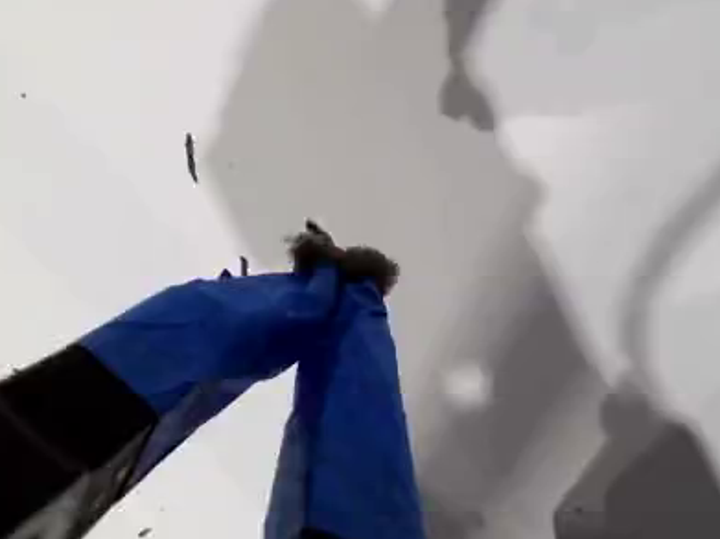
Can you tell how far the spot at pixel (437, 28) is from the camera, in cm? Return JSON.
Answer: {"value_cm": 19.2}
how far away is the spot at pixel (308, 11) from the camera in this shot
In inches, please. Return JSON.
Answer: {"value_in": 7.9}
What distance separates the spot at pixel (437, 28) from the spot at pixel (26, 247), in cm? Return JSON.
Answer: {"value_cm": 13.5}
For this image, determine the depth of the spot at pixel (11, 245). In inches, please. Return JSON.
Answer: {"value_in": 10.1}
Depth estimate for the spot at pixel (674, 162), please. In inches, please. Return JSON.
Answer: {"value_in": 7.2}
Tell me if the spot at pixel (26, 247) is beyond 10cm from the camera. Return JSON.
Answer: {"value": true}
